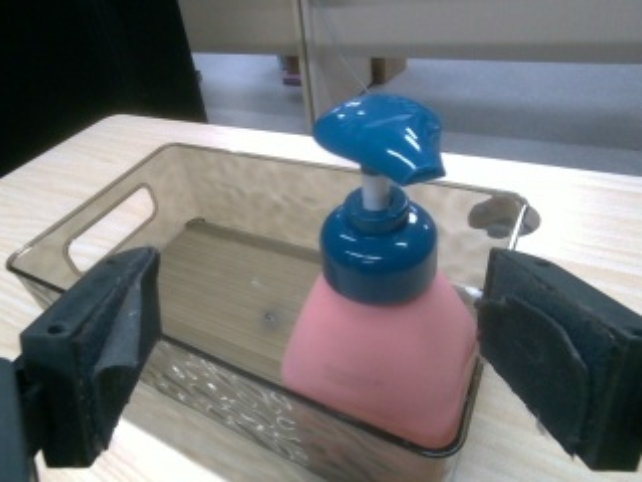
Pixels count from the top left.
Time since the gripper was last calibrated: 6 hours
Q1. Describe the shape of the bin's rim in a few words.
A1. Rectangular with rounded corners.

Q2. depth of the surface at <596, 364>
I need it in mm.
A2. 71 millimeters

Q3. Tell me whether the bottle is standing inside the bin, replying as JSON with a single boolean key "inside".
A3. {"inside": true}

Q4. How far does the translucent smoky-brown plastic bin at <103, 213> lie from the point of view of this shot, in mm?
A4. 295 millimeters

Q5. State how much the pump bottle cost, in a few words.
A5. Can't tell from the photo.

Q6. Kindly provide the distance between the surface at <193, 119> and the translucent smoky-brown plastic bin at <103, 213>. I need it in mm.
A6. 1248 millimeters

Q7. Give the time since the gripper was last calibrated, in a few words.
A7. 6 hours

